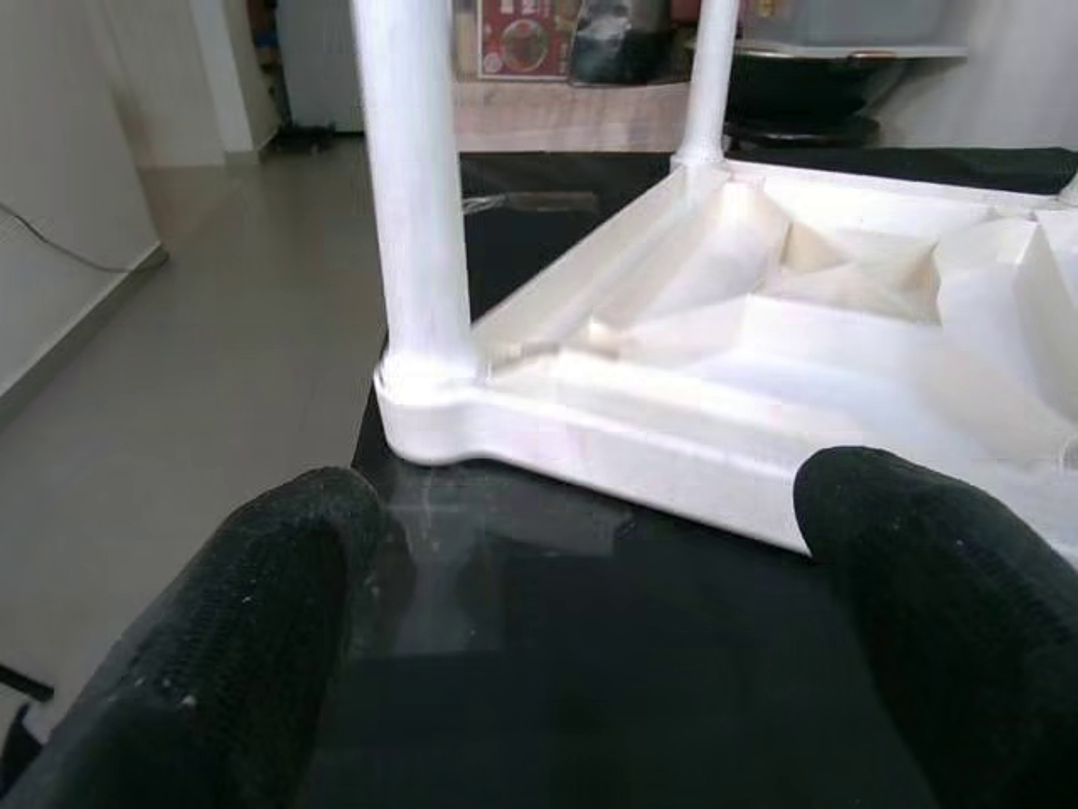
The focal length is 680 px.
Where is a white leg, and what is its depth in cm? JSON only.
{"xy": [406, 68], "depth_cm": 21.9}
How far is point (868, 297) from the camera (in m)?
0.39
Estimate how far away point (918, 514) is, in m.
0.08
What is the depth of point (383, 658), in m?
0.22
